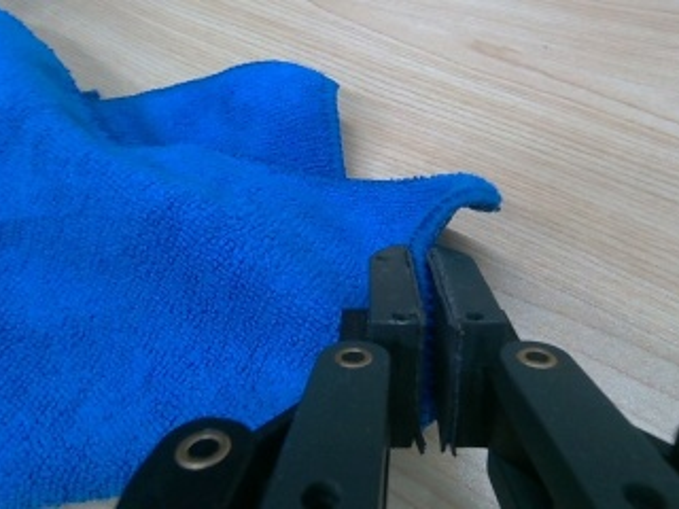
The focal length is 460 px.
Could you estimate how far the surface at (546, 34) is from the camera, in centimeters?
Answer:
18.6 centimeters
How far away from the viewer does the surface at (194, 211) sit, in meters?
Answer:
0.133 meters
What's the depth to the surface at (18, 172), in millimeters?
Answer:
173 millimeters
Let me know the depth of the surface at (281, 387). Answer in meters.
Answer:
0.109 meters
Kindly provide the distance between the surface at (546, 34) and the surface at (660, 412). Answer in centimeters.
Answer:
15.2 centimeters
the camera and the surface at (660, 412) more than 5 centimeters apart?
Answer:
Yes
